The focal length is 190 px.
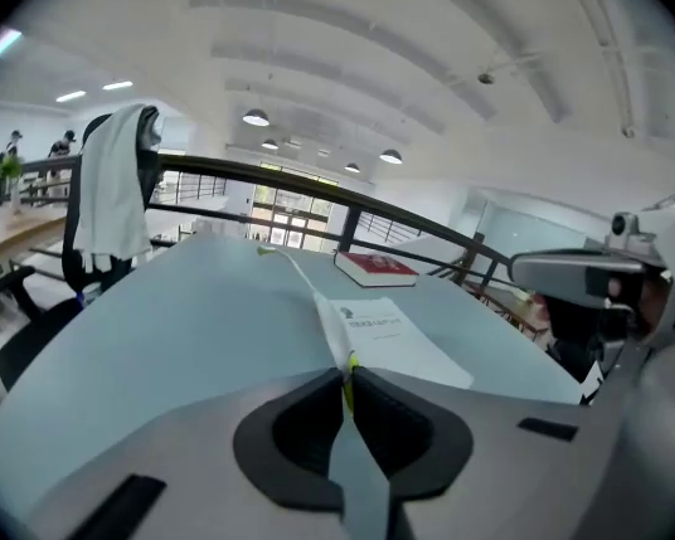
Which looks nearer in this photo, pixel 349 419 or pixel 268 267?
pixel 349 419

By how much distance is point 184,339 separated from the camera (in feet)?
0.70

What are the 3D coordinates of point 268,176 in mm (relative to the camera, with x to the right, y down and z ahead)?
(-285, -387, 728)

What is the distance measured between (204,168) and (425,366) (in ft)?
3.16

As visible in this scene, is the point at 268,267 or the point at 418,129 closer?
the point at 268,267

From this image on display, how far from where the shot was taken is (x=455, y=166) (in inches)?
149.01

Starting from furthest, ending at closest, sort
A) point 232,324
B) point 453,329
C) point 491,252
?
point 491,252, point 453,329, point 232,324

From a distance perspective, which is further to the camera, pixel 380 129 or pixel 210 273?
pixel 380 129

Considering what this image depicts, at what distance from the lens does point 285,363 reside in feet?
0.78

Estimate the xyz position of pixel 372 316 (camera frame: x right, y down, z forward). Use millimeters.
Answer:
(70, 94, 370)

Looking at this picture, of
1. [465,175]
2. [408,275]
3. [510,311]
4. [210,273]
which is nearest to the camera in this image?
[210,273]

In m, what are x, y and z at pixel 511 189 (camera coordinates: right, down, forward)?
(3.215, -1.558, 2.603)

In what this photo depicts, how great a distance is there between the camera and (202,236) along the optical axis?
0.58 meters

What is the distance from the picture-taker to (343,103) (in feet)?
13.07

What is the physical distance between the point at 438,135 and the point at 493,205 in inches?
95.46

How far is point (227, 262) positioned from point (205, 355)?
30.2 centimetres

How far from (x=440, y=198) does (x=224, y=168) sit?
15.984 ft

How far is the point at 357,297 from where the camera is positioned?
0.47m

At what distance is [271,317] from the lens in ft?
1.03

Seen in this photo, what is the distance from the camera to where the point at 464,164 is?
11.675ft

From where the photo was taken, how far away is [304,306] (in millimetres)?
375

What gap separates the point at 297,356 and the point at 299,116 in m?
6.66

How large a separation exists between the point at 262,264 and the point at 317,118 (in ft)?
20.44
